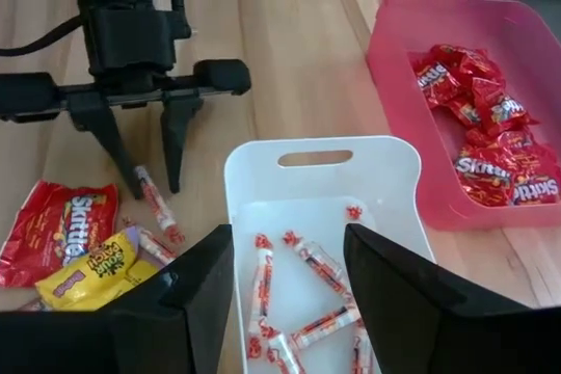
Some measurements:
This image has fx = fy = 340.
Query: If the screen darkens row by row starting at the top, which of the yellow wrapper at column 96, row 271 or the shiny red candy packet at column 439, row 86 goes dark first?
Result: the shiny red candy packet
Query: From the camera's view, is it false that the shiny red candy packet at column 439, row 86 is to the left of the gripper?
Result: yes
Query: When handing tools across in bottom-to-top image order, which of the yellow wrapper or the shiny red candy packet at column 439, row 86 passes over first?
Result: the yellow wrapper
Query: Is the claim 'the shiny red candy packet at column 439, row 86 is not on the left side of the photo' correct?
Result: yes
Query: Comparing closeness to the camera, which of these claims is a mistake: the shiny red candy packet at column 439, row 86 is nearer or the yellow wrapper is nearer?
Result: the shiny red candy packet is nearer
